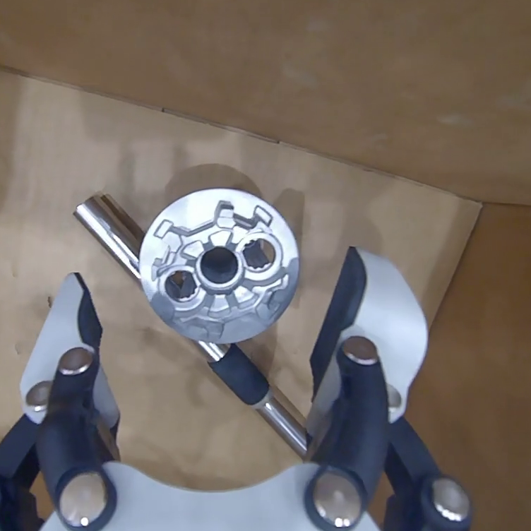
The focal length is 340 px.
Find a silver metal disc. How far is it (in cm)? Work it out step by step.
Location: (219, 258)
Opposite edges: (139, 265), (299, 265)
Apparent span = 299 - 139 = 160 px
Physical span ~ 5.8 cm
Distance from the camera = focal length * physical span / apparent span = 340 * 5.8 / 160 = 12.3 cm
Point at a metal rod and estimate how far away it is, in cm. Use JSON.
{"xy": [118, 234], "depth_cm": 15.8}
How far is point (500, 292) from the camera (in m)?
0.155
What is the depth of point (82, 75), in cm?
13.1
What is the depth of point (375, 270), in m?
0.097
